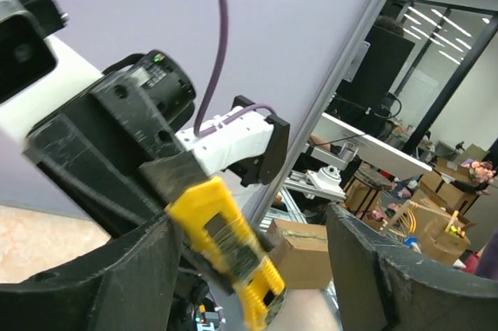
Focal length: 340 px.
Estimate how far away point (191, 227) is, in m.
0.129
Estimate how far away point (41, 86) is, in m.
0.179
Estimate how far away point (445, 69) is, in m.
4.634
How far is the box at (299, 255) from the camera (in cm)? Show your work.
Actual span ≈ 17.6 cm
Edges: (298, 223), (301, 288)
Span in pixels = √((301 − 298)² + (288 − 223)²) = 65 px
Distance = focal length × actual span / span in pixels = 340 × 17.6 / 65 = 92.1 cm
